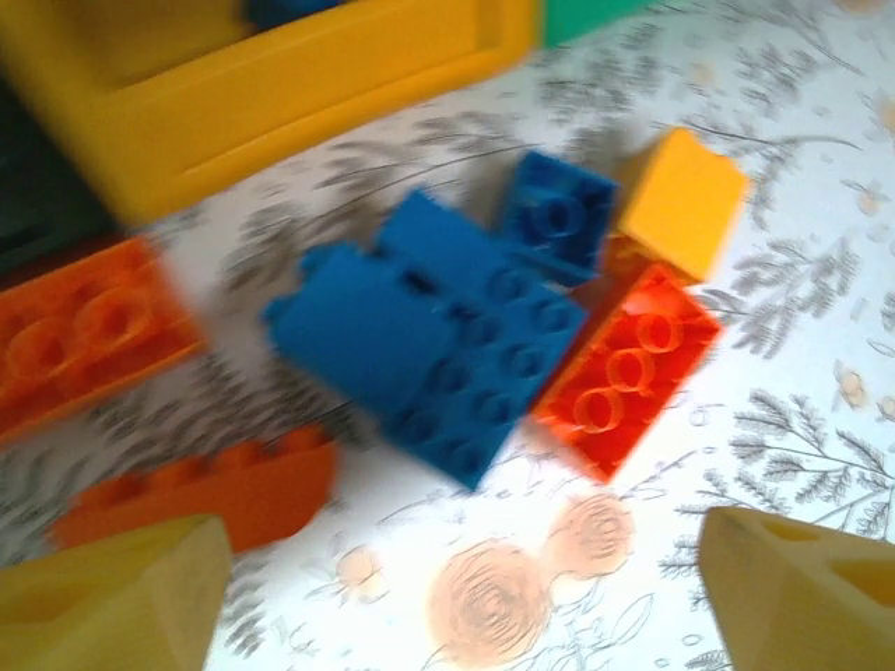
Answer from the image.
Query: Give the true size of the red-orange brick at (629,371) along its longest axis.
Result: about 6.0 cm
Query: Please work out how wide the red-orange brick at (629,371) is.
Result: about 3.0 cm
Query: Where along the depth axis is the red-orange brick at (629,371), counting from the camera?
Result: about 16.7 cm
